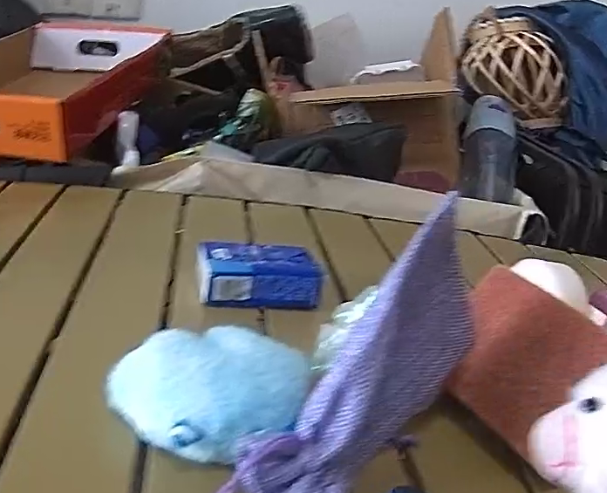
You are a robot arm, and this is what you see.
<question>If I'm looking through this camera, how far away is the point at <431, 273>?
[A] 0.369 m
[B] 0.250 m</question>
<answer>[B] 0.250 m</answer>
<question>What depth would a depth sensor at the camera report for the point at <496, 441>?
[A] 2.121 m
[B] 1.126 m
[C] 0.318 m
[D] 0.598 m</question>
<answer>[C] 0.318 m</answer>
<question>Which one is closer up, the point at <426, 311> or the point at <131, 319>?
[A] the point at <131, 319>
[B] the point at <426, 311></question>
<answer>[B] the point at <426, 311></answer>
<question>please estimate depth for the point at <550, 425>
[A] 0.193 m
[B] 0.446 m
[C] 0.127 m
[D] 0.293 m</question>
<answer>[A] 0.193 m</answer>
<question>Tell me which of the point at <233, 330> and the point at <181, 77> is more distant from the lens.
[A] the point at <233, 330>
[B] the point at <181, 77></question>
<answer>[B] the point at <181, 77></answer>
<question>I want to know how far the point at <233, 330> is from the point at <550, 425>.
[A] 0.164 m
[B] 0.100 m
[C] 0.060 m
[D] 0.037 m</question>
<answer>[A] 0.164 m</answer>
